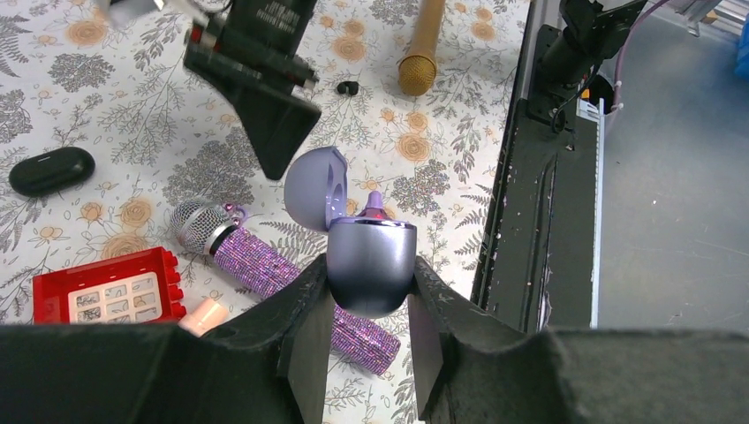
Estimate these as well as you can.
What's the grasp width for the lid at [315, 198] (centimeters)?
2.0 cm.
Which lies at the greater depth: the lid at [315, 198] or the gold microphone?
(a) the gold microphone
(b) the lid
a
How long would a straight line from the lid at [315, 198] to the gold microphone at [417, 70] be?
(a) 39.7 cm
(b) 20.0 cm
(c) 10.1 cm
a
